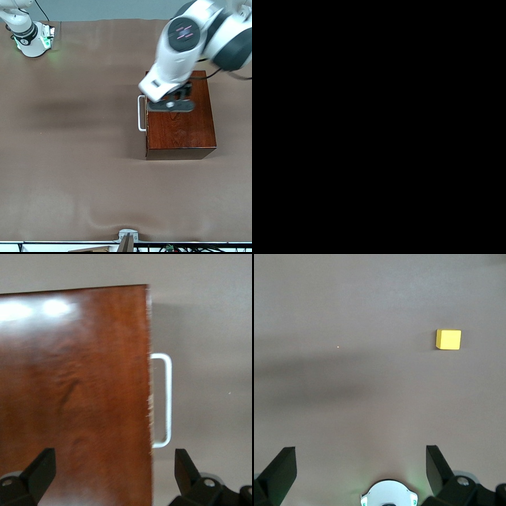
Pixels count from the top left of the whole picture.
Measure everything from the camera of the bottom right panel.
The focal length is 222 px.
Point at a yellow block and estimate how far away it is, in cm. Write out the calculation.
Pixel: (448, 339)
Endpoints: (436, 339), (460, 340)
Size in pixels = sqrt((460 - 436)**2 + (340 - 339)**2) = 24 px
Real size ~ 6.1 cm
Distance from the camera = focal length * real size / size in pixels = 222 * 6.1 / 24 = 56.4 cm
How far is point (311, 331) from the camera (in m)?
0.607
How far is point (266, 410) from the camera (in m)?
0.668
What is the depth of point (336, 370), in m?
0.633
